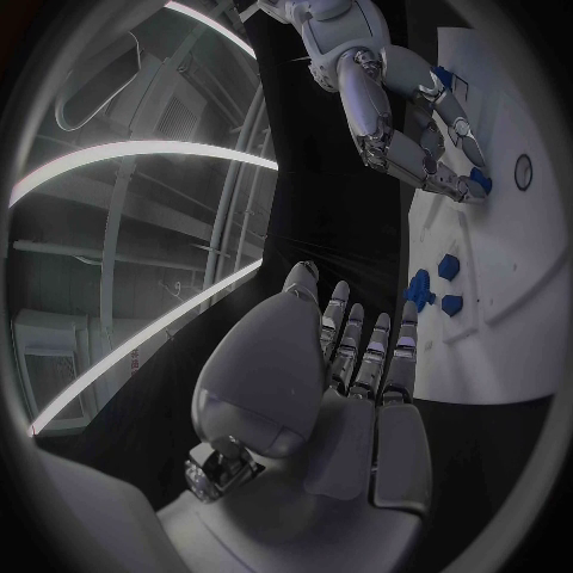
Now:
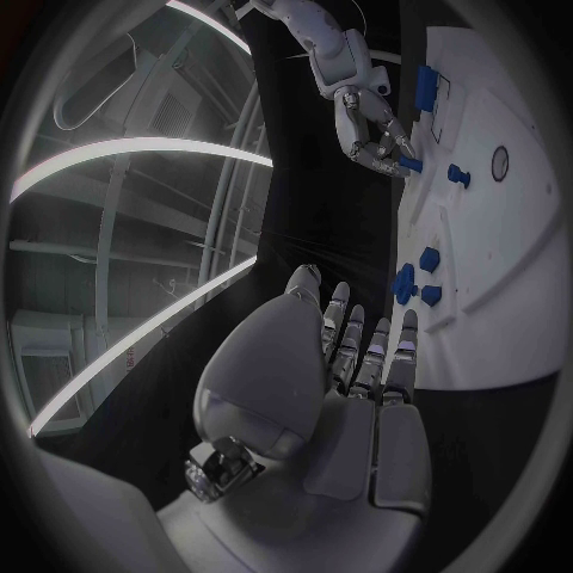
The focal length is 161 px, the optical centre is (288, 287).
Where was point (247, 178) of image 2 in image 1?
[252, 181]
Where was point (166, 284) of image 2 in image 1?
[171, 287]
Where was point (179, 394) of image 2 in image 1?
[183, 398]
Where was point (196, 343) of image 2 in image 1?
[201, 347]
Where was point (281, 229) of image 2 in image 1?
[286, 233]
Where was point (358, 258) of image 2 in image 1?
[365, 262]
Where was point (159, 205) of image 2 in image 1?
[164, 208]
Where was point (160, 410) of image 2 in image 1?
[164, 414]
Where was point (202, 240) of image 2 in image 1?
[207, 243]
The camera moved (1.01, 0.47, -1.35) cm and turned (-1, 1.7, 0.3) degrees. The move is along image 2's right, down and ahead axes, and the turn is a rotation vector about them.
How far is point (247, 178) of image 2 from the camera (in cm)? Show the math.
Same point in image 1: (252, 181)
Lens distortion: too large to triangulate
Estimated depth: about 256.2 cm
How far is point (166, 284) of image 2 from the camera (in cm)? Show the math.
Same point in image 1: (171, 287)
Lens distortion: too large to triangulate
Estimated depth: about 220.4 cm
